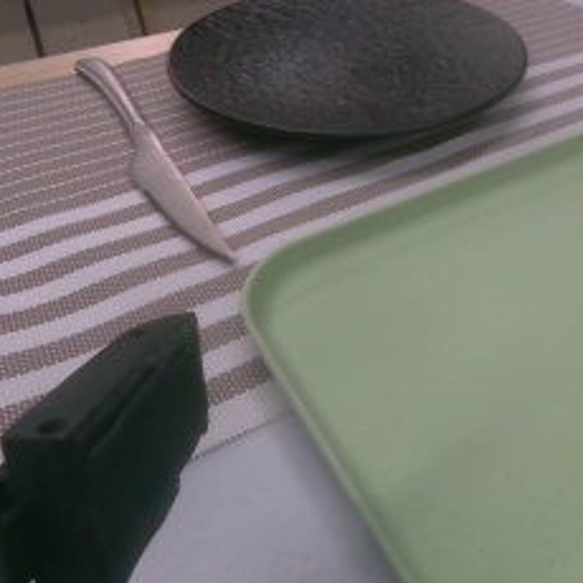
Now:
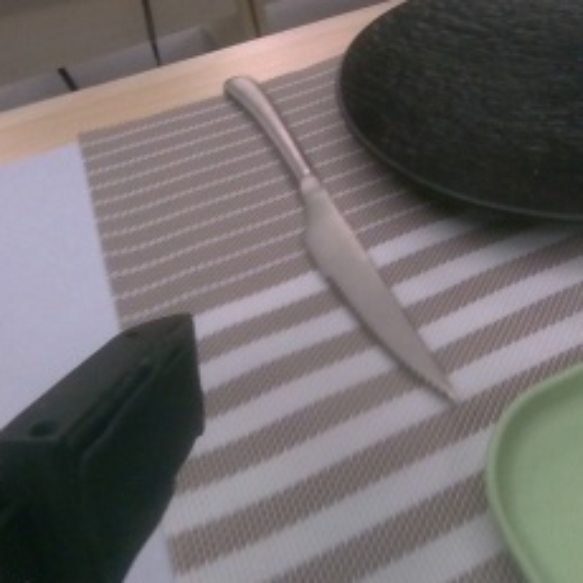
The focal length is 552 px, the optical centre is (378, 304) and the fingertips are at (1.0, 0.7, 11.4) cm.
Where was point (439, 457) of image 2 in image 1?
[218, 302]
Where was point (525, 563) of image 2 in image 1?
[272, 362]
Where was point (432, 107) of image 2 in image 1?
[251, 74]
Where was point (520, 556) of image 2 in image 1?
[269, 358]
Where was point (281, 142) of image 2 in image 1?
[120, 103]
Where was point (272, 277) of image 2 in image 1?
[98, 195]
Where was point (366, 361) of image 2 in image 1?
[169, 245]
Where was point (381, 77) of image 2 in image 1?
[210, 53]
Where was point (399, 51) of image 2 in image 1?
[229, 37]
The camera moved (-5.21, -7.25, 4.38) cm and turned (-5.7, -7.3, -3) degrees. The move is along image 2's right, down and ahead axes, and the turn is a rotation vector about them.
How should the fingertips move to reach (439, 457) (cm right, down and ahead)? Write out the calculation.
Match in image 1: (218, 302)
Lens distortion: small
With the camera's turn undone = (218, 302) rotated by (5.7, 7.3, 3) degrees = (293, 241)
Parallax in y = 241 - 457 = -216 px
Pixels from centre = 241 - 304 = -63 px
Depth = (focal length × move down - pixels from centre × move ahead) / parallax = (552 × (-7.25) - (-63) × 4.38) / (-216) = (-4002 - (-275.94)) / (-216) = -3726.06 / (-216) = 17.3 cm
Right of the camera = (x - centre x) × depth / focal length = (439 - 378) × 17.3 / 552 = 1.9 cm
Down from the camera = (y - centre y) × depth / focal length = (457 - 304) × 17.3 / 552 = 4.8 cm
From the fingertips = (right, down, depth) - fingertips = (1.9, 4.8, 17.3) - (1.0, 0.7, 11.4) = (0.9, 4.1, 5.9) cm
Between the fingers? no
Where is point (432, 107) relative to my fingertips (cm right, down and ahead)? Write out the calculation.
Match in image 1: (251, 74)
Lens distortion: small
With the camera's turn undone = (251, 74) rotated by (5.7, 7.3, 3) degrees = (333, 7)
Parallax in y = 7 - 107 = -100 px
Pixels from centre = 7 - 304 = -297 px
Depth = (focal length × move down - pixels from centre × move ahead) / parallax = (552 × (-7.25) - (-297) × 4.38) / (-100) = (-4002 - (-1300.86)) / (-100) = -2701.14 / (-100) = 27.0 cm
Right of the camera = (x - centre x) × depth / focal length = (432 - 378) × 27.0 / 552 = 2.6 cm
Down from the camera = (y - centre y) × depth / focal length = (107 - 304) × 27.0 / 552 = -9.6 cm
From the fingertips = (right, down, depth) - fingertips = (2.6, -9.6, 27.0) - (1.0, 0.7, 11.4) = (1.6, -10.3, 15.6) cm
Between the fingers? no
